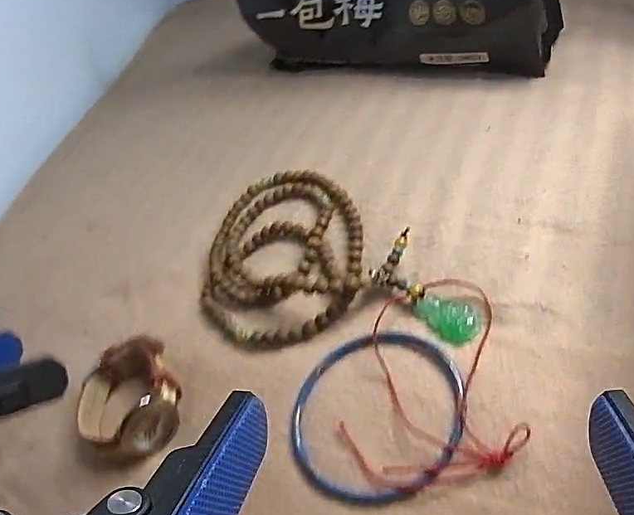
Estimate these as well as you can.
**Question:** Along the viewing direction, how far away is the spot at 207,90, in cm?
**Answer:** It's 43.7cm away.

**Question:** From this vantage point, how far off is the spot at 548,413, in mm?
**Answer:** I'd say 164mm.

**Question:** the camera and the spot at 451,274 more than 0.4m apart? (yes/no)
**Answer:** no

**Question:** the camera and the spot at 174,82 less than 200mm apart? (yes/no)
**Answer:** no

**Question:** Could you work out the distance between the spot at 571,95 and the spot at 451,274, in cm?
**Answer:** Best guess: 14.3cm.

